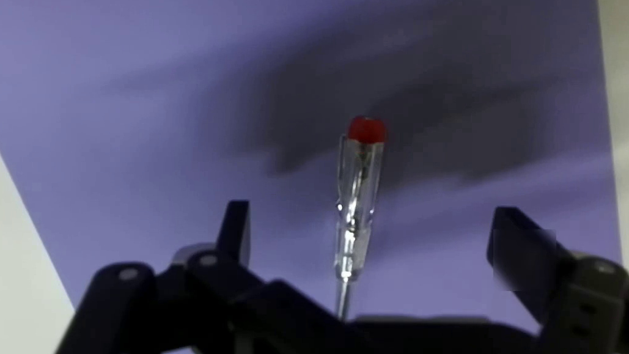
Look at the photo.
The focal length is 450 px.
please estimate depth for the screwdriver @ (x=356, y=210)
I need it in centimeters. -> 19.1 cm
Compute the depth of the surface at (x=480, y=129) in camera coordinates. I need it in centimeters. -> 20.1 cm
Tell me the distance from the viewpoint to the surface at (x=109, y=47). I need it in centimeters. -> 18.2 cm
